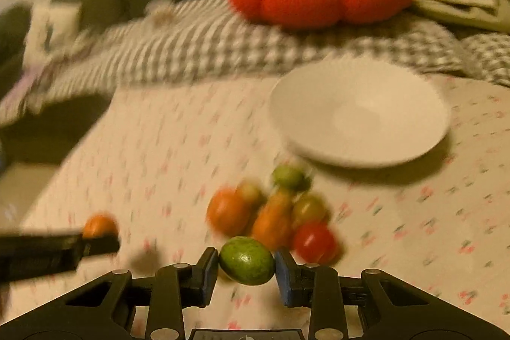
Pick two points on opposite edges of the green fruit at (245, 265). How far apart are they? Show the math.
Actual span ≈ 2.2 cm
Endpoints: (237, 282), (257, 241)
Span in the image = sqrt((257 - 237)^2 + (282 - 241)^2) = 46 px
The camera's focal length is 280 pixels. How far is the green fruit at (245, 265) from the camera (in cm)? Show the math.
Depth = focal length * actual span / span in the image = 280 * 2.2 / 46 = 13.4 cm
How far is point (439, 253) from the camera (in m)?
0.195
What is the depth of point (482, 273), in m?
0.169
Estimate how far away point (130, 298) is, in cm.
8.1
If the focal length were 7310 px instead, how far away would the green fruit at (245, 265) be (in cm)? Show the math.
Depth = focal length * actual span / span in the image = 7310 * 2.2 / 46 = 349.6 cm
